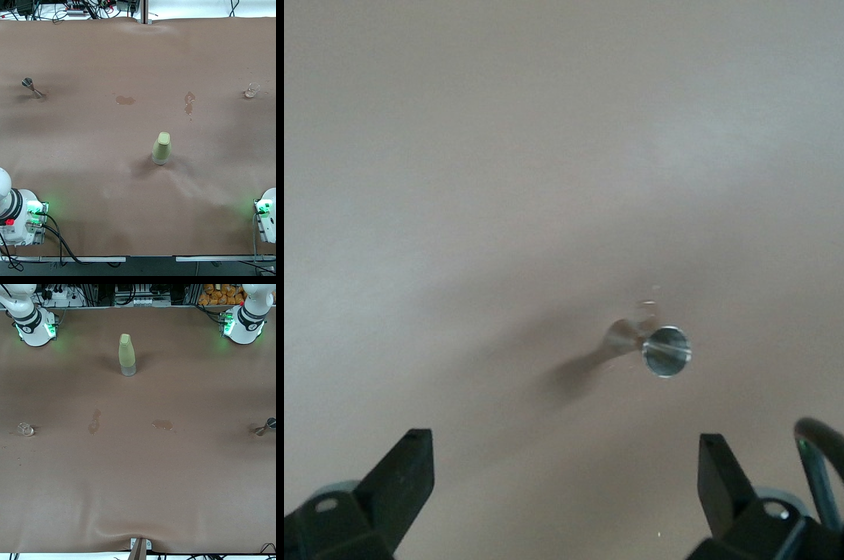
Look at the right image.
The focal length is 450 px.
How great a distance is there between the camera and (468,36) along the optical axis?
1.614ft

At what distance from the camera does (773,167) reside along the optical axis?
0.581 m

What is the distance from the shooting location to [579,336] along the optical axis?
52.1cm

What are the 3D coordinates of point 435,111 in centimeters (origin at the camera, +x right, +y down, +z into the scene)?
(-13.5, -17.7, 48.5)

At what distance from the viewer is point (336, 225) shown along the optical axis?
464 mm

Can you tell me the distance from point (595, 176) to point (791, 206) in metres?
0.279

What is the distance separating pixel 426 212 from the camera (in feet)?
1.586

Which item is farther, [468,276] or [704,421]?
[704,421]

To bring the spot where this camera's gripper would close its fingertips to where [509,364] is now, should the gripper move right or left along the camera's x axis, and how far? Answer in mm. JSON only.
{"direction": "left", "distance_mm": 61}

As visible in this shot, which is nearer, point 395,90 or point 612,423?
point 395,90

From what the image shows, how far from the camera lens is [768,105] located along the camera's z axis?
22.79 inches

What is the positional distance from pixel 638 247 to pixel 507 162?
17.9 cm

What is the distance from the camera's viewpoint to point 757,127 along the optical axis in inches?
22.63

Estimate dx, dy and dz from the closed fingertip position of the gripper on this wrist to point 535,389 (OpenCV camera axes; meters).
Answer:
(-0.032, 0.058, 0.346)

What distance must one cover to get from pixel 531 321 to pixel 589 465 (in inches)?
7.26

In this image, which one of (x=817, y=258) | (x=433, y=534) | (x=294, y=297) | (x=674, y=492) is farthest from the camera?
(x=817, y=258)

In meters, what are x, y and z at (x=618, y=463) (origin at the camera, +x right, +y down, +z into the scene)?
(0.066, 0.219, 0.533)

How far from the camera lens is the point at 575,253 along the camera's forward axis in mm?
520

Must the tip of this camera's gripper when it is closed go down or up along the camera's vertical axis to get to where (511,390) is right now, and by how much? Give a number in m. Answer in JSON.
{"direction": "down", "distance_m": 0.058}

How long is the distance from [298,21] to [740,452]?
2.262ft

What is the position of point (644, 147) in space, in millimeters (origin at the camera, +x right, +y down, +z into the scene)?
(98, -159, 539)

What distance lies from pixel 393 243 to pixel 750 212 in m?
0.432

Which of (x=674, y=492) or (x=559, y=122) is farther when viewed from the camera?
(x=674, y=492)

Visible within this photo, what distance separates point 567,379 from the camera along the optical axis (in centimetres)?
51.8

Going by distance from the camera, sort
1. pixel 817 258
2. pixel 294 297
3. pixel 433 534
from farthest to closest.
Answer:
pixel 817 258
pixel 433 534
pixel 294 297

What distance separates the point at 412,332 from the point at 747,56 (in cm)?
53.0

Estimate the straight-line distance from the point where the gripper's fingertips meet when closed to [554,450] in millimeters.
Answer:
375
